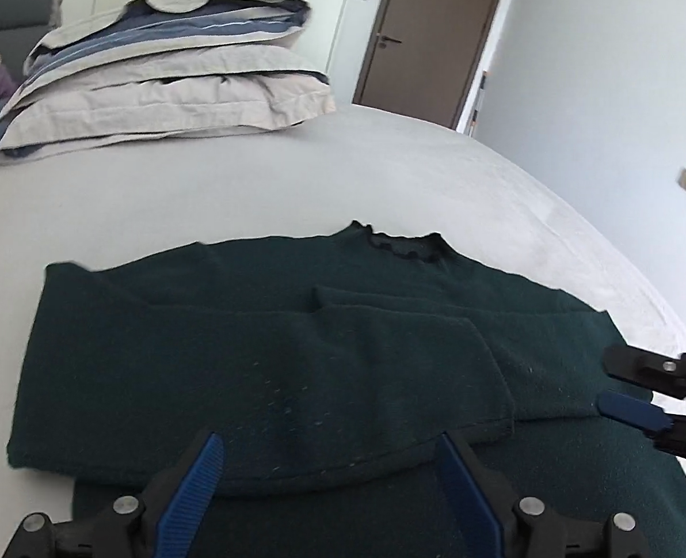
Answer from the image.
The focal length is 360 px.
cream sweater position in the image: no cream sweater visible
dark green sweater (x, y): (269,356)
